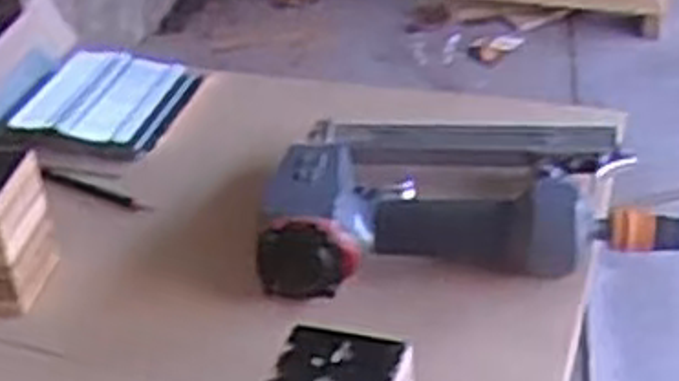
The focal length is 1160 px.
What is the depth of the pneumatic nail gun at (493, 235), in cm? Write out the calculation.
Edges: (258, 217), (595, 217)
True size: about 20.8 cm
Apparent size = 595 - 258 = 337 px
Depth = focal length * true size / apparent size = 1160 * 20.8 / 337 = 71.6 cm
